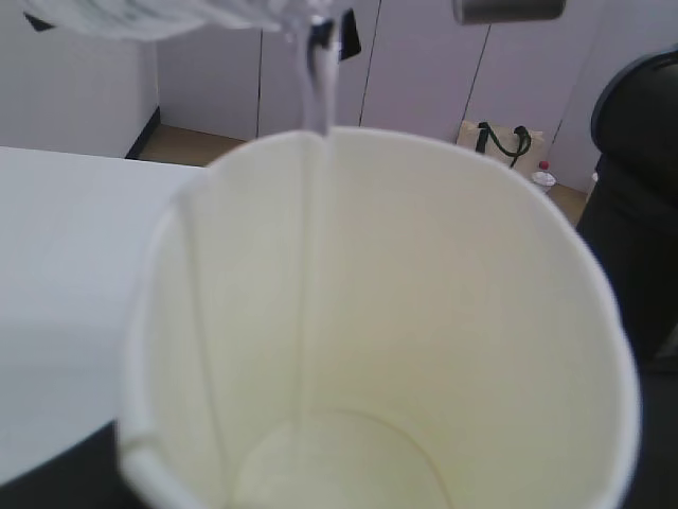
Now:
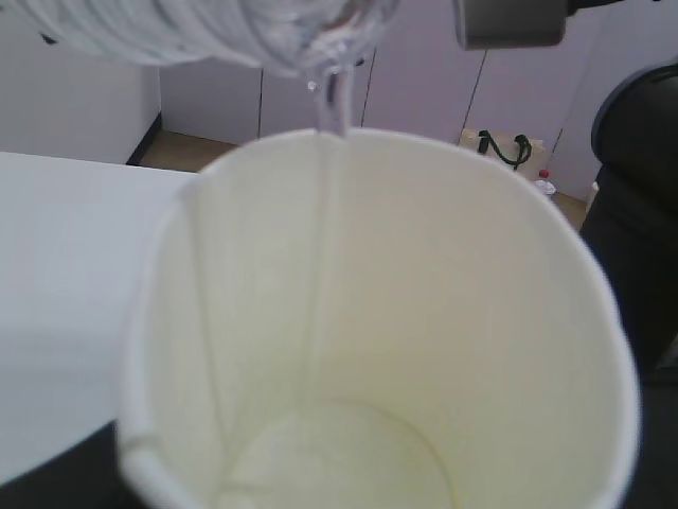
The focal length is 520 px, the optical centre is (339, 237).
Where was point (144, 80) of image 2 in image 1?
[141, 72]
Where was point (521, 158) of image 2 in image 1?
[521, 150]
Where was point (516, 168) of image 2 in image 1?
[516, 160]
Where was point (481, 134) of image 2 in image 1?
[480, 125]
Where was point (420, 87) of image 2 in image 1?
[419, 79]
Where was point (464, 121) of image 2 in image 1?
[463, 113]
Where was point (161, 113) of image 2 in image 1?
[159, 108]
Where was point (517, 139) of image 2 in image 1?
[517, 131]
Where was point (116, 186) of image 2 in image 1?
[114, 180]
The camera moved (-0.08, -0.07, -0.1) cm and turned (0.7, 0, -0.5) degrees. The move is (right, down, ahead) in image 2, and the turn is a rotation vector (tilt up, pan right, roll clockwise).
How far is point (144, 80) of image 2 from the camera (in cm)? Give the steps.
Same point in image 1: (141, 72)
Lens distortion: small
With the camera's turn undone = (141, 72) rotated by (-0.7, 0, 0.5) degrees = (143, 77)
Shift in y = 77 − 80 = -3 px, too small to triangulate
Estimated depth ≈ 180.8 cm
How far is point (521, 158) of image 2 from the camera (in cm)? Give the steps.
Same point in image 1: (521, 150)
Lens distortion: small
With the camera's turn undone = (521, 150) rotated by (-0.7, 0, 0.5) degrees = (521, 158)
Shift in x = 521 − 521 = 0 px, too small to triangulate
Estimated depth ≈ 209.9 cm
